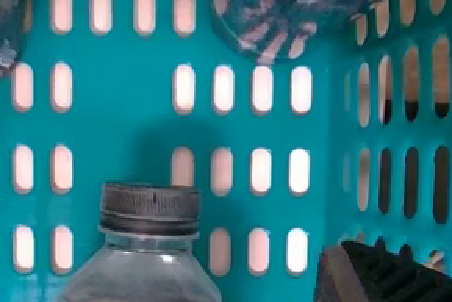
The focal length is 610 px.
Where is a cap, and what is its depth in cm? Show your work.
Position in the image: (135, 208)
Edge pixels: (100, 206), (199, 213)
Apparent size = √((199 - 100)² + (213 - 206)²) = 99 px
Physical size ≈ 3.8 cm
Distance = focal length × physical size / apparent size = 610 × 3.8 / 99 = 23.4 cm
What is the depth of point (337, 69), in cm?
27.2
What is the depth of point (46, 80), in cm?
27.8
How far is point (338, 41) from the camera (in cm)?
26.9
